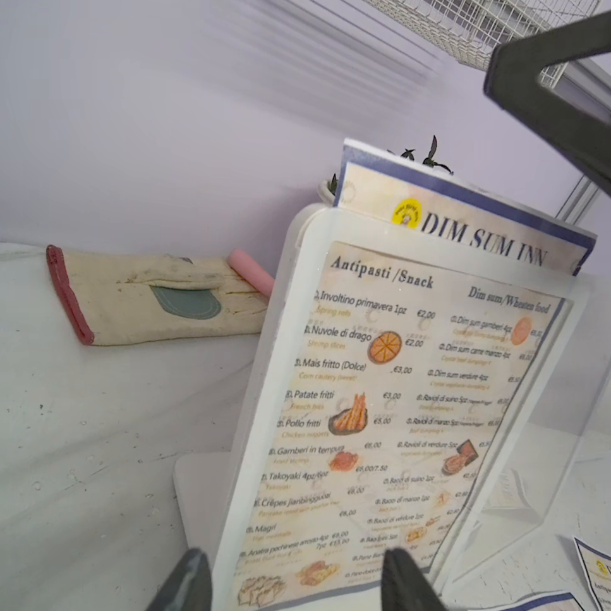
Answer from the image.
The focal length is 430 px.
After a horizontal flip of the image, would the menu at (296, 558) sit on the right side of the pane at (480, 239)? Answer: Yes.
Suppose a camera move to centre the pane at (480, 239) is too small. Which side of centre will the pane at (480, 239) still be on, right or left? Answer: Right.
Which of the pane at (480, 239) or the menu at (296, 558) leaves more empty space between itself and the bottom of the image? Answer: The pane.
